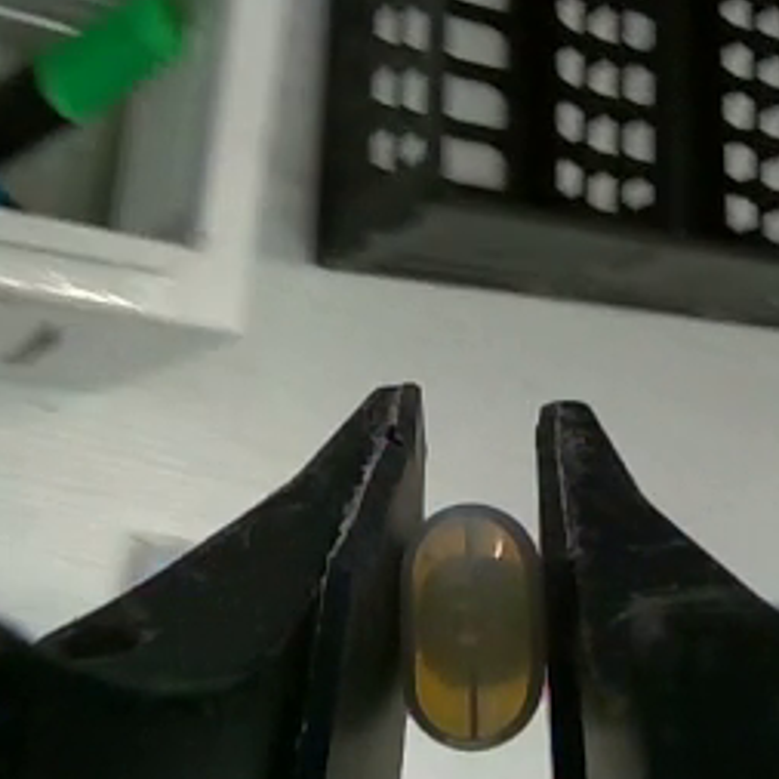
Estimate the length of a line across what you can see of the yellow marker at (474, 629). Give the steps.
Real size ≈ 2.5 cm
Opposite edges: (474, 506), (474, 746)
Size in pixels = 746 − 506 = 240 px
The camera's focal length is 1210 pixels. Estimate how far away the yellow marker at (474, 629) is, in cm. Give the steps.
Distance = focal length × real size / size in pixels = 1210 × 2.5 / 240 = 12.6 cm
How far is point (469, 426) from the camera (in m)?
0.427
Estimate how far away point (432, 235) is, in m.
0.368
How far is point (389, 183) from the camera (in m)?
0.365
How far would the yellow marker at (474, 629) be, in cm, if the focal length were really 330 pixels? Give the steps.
Distance = focal length × real size / size in pixels = 330 × 2.5 / 240 = 3.4 cm
